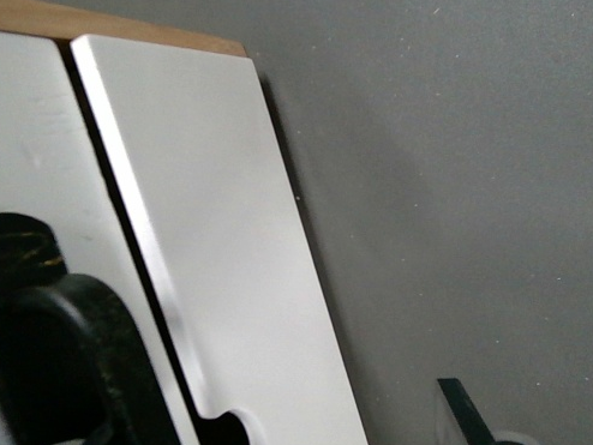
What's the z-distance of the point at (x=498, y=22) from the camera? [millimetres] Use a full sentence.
The photo places the point at (x=498, y=22) at a depth of 193 millimeters.
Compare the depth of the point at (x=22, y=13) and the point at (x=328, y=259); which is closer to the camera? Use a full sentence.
From the camera's viewpoint, the closer of the point at (x=22, y=13) and the point at (x=328, y=259) is the point at (x=22, y=13).
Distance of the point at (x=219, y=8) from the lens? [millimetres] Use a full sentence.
The estimated depth of the point at (x=219, y=8) from the camera is 257 millimeters.
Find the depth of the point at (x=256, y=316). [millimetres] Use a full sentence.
Along the camera's viewing axis, the point at (x=256, y=316) is 188 millimeters out.
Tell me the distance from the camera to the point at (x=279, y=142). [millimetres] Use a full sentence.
Relative to the camera, the point at (x=279, y=142) sits at a depth of 256 millimeters.
